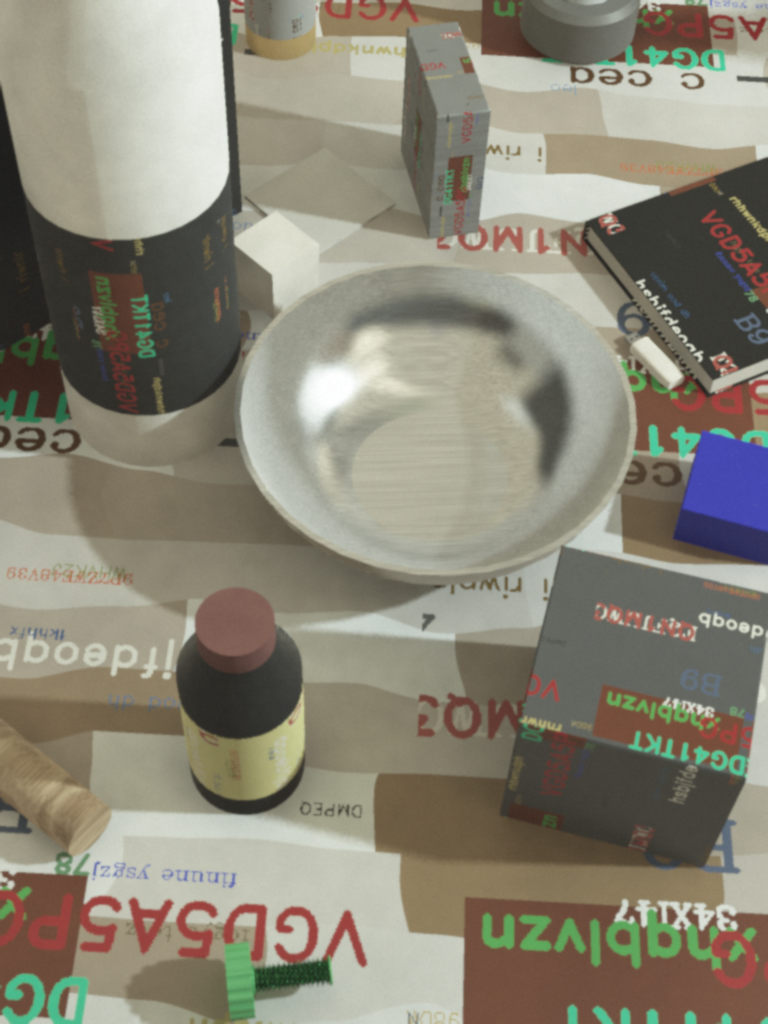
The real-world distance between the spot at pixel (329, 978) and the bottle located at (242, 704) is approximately 114 mm.
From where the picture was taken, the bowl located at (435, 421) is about 797 mm away.
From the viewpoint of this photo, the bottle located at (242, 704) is 606 mm away.
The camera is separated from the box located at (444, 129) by 813 mm.
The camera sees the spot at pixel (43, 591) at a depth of 738 mm.
